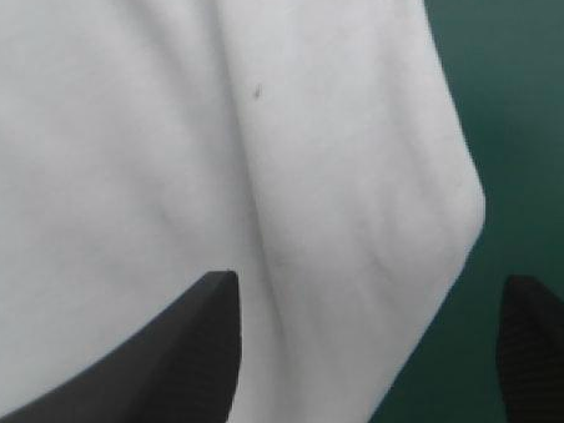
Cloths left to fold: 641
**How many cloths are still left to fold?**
641 cloths

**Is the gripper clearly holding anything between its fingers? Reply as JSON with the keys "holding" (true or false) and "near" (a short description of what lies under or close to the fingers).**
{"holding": false, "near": "white cloth on a dark green surface"}

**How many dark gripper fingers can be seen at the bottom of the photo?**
Two dark gripper fingers can be seen.

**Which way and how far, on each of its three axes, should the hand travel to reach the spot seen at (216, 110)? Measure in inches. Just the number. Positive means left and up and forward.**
[+1.5, +1.2, +1.8]

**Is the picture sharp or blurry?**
Blurry, with soft detail

